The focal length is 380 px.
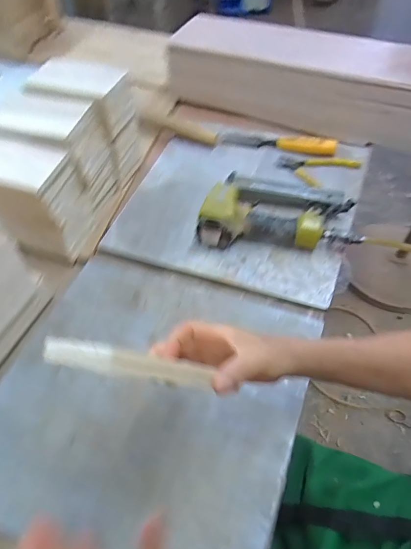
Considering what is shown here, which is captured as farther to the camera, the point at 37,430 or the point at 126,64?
the point at 126,64

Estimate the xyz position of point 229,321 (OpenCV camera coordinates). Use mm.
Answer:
(36, 76, 570)

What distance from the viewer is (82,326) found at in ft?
1.793

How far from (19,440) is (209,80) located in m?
0.776

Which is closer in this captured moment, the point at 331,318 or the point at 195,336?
the point at 195,336

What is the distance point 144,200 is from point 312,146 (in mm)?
345

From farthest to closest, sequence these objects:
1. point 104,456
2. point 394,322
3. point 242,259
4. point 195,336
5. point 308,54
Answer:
point 394,322 → point 308,54 → point 242,259 → point 104,456 → point 195,336

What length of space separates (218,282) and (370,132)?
44.6 centimetres

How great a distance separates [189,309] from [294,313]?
158 mm

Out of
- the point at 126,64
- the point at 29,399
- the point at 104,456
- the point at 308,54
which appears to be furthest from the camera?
the point at 126,64

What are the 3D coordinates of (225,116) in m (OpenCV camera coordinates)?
(0.043, -0.348, 0.915)

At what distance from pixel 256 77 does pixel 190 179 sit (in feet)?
0.822

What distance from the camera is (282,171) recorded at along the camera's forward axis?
29.43 inches

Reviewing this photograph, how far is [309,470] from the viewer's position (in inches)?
20.98

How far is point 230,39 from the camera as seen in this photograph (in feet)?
3.087

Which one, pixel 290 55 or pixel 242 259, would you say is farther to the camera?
pixel 290 55

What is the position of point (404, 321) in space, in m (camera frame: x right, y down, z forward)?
(0.696, 0.175, 1.326)

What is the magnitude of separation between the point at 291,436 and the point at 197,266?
1.002ft

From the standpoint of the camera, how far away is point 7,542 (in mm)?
368

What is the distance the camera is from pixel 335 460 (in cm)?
54.9

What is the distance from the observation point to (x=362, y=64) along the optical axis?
0.851 metres

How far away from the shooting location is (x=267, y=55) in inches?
37.04

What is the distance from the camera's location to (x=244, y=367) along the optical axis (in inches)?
13.03
